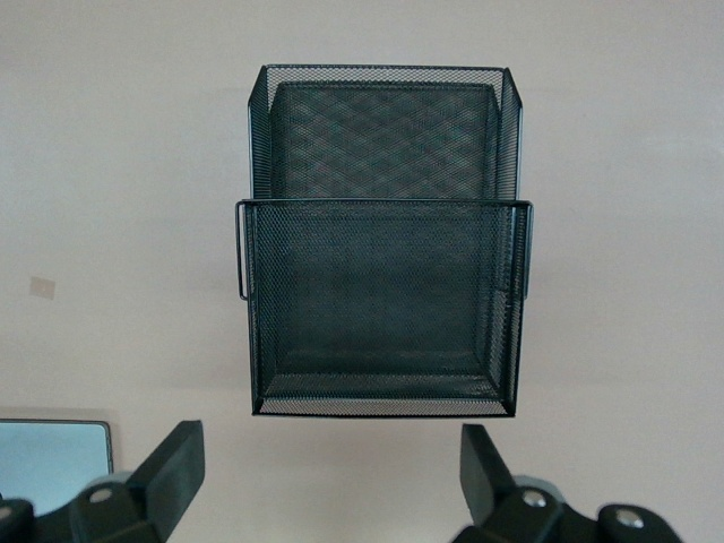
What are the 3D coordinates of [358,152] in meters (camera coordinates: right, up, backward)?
(-0.008, 0.142, -0.512)

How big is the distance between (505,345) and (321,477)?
0.322 metres

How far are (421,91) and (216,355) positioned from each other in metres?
0.407

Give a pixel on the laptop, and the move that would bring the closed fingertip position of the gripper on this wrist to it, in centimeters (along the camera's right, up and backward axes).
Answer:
(51, 462), offset (-40.6, -19.1, -41.2)

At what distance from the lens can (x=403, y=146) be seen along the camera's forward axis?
511 millimetres

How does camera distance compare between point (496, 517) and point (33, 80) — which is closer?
point (496, 517)

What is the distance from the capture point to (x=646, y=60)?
1.633 ft

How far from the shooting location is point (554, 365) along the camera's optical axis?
556 millimetres

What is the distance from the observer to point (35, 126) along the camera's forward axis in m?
0.509

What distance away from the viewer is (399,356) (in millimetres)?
551

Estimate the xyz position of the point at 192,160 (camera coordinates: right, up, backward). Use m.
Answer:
(-0.204, 0.134, -0.516)

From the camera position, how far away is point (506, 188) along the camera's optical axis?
1.390ft

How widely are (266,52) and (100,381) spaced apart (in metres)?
0.459

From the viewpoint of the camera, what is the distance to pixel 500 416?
16.40 inches

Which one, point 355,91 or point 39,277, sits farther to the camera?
point 39,277

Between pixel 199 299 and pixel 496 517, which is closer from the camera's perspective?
pixel 496 517

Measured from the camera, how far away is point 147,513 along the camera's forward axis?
11.3 centimetres

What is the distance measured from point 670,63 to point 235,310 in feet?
1.930
